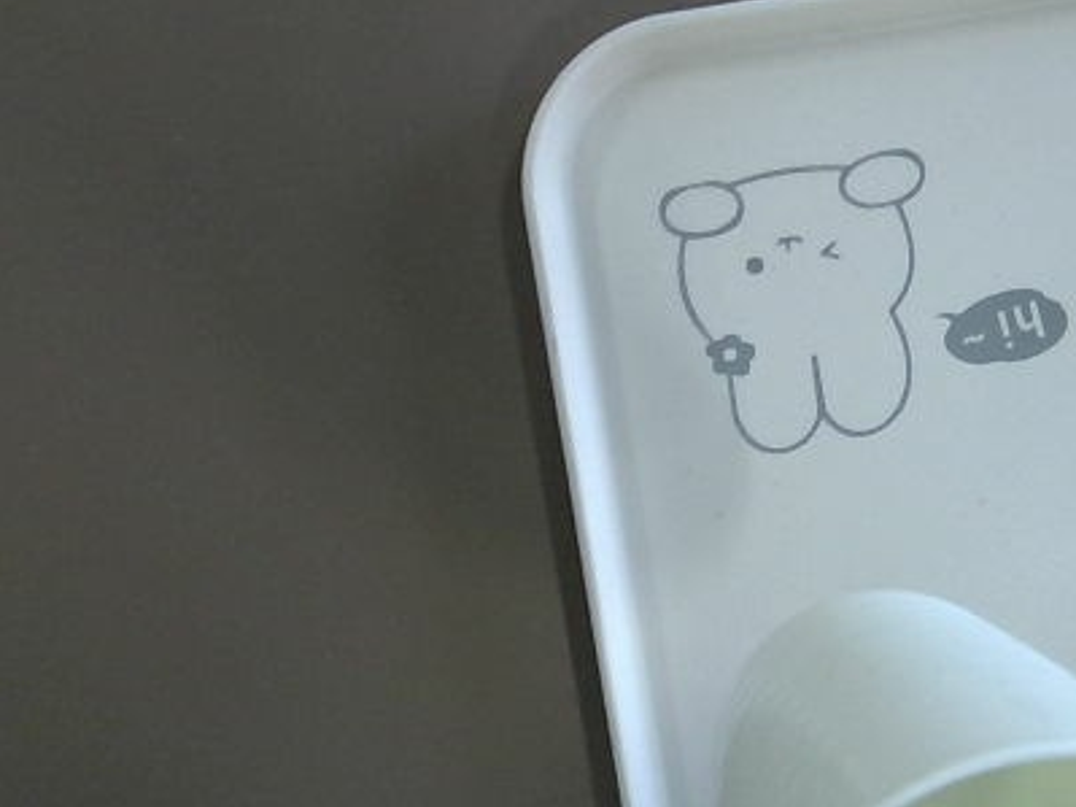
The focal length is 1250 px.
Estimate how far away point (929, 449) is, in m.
0.289
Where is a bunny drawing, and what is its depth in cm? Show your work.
Location: (794, 303)
Edge pixels: (787, 169), (832, 430)
Size in the image = sqrt((832 - 787)^2 + (430 - 169)^2) = 265 px
Actual size: about 6.0 cm
Distance = focal length * actual size / size in the image = 1250 * 6.0 / 265 = 28.3 cm
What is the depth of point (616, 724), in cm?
28.4
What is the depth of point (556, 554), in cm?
28.6
